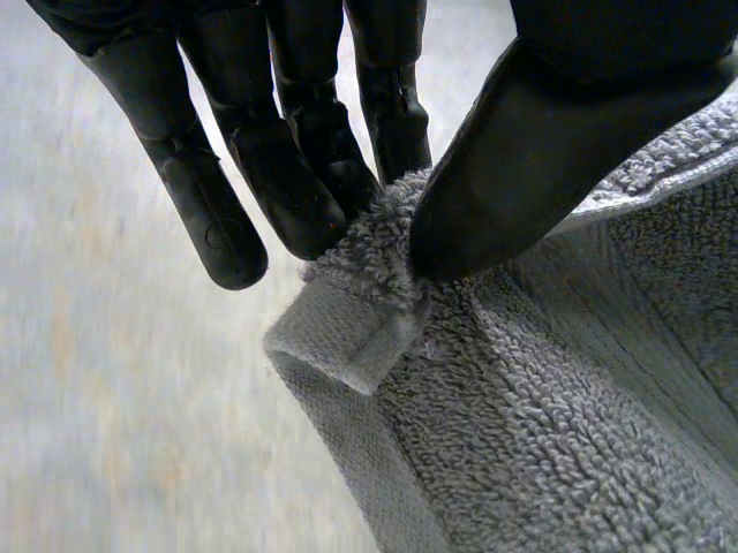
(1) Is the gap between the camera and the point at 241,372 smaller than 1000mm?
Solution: Yes.
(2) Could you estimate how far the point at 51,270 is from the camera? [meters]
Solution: 0.527m.
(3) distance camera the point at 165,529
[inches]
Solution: 19.4in.
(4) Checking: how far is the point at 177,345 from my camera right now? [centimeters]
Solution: 55.2cm.
